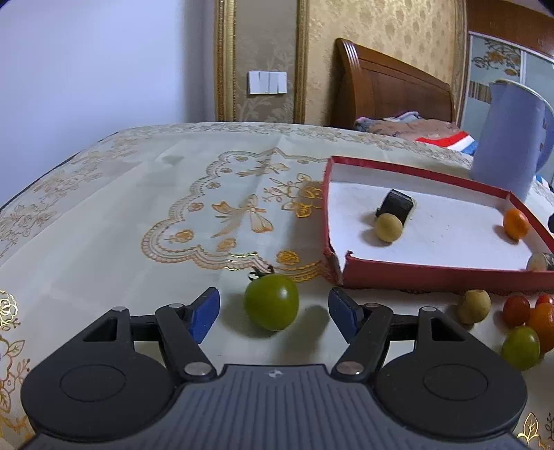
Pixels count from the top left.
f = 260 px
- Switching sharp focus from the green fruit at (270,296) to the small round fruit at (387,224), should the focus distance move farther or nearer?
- farther
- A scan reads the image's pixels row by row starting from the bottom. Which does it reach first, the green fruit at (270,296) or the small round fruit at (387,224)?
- the green fruit
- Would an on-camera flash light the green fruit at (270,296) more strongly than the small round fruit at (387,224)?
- yes
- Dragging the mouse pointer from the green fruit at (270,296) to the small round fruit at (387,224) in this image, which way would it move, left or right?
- right
